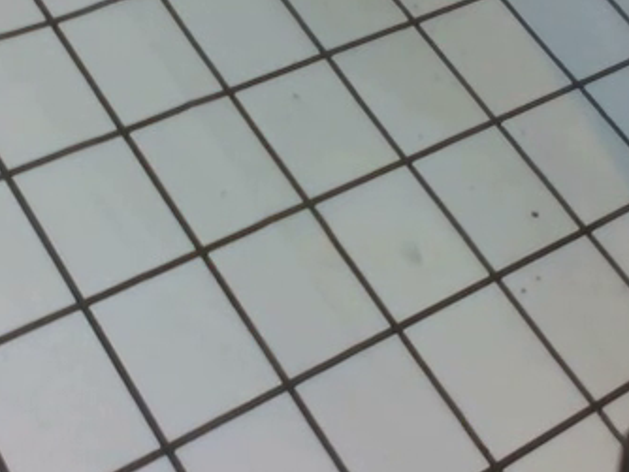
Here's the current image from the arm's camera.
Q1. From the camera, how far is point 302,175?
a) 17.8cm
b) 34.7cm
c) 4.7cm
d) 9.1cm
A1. b

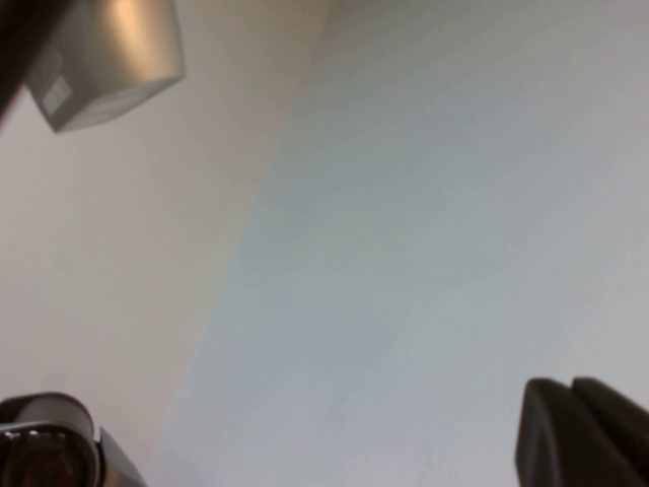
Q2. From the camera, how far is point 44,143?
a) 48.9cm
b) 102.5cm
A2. b

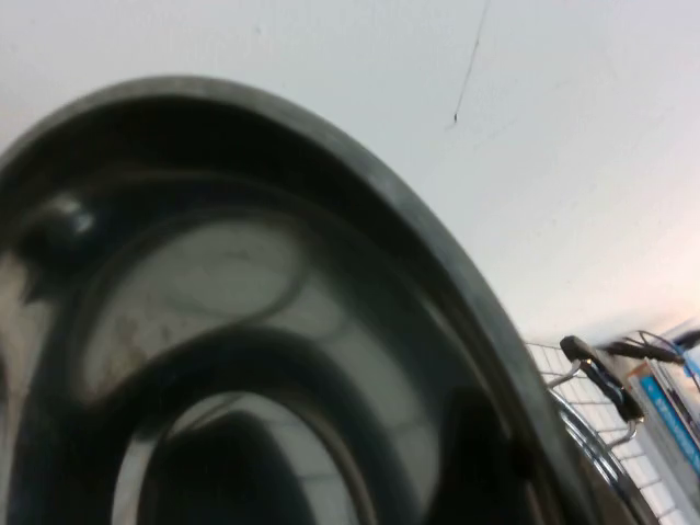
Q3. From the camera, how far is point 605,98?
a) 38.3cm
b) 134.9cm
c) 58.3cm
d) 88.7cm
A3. a

